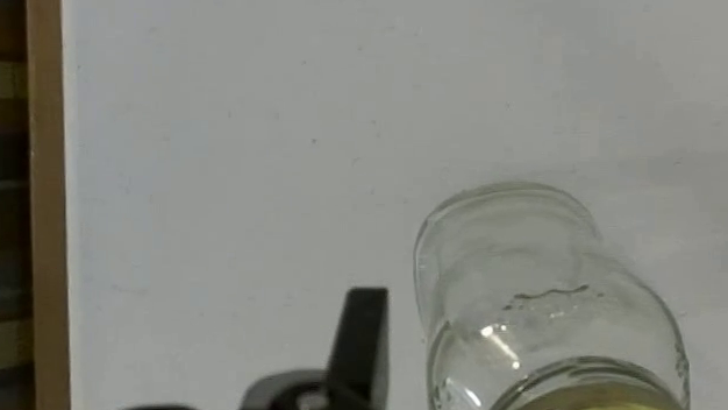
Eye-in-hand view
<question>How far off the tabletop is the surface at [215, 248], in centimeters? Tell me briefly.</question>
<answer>Measured up from the tabletop, the surface at [215, 248] is at 0.0cm.</answer>
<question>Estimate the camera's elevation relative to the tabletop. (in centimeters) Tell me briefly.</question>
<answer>The lens's height over the tabletop is 36.3cm.</answer>
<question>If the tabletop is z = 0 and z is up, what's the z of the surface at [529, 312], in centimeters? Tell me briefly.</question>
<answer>Relative to the tabletop, the height of the surface at [529, 312] is 13.3cm.</answer>
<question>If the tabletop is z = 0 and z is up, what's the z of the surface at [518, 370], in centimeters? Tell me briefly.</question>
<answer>Measured up from the tabletop, the surface at [518, 370] is at 15.2cm.</answer>
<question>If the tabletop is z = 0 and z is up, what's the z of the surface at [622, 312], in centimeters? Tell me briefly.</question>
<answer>Measured up from the tabletop, the surface at [622, 312] is at 13.8cm.</answer>
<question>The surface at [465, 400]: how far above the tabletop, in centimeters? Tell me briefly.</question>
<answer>Measured up from the tabletop, the surface at [465, 400] is at 14.5cm.</answer>
